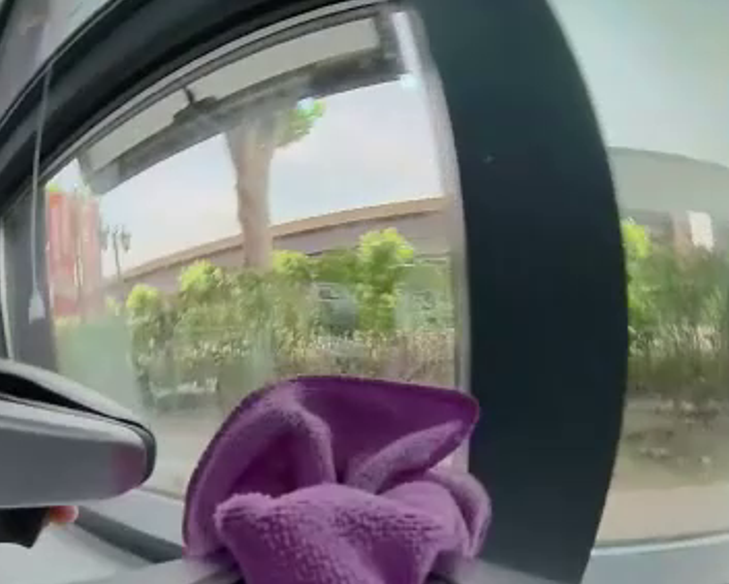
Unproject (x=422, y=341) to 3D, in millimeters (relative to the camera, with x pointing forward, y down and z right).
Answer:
(275, 43, 52)

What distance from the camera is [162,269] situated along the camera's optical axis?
14.24 inches

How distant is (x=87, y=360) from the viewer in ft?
1.295

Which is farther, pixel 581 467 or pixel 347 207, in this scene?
pixel 347 207

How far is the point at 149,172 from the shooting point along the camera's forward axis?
384mm

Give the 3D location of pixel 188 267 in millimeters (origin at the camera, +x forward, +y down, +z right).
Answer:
(350, -38, -209)

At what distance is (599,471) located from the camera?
115 mm

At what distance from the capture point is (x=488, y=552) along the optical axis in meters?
0.123

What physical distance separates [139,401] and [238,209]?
0.984 feet

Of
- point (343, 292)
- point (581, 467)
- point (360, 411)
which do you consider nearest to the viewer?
point (360, 411)

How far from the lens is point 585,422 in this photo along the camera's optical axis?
121 mm

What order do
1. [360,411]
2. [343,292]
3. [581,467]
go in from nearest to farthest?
1. [360,411]
2. [581,467]
3. [343,292]

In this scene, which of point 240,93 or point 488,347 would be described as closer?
point 488,347

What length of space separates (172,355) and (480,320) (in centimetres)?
36.5

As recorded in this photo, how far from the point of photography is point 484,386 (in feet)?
0.444

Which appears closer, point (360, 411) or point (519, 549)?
point (360, 411)

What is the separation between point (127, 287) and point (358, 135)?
0.360 meters

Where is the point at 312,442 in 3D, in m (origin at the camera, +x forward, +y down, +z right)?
(0.083, 0.044, -0.015)

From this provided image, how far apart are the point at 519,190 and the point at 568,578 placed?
0.658 ft

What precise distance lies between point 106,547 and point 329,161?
53.6cm

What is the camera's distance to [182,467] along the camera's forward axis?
32.7cm

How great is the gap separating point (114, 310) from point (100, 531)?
12.68 inches

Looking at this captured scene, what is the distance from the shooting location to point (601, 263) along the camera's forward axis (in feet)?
0.415
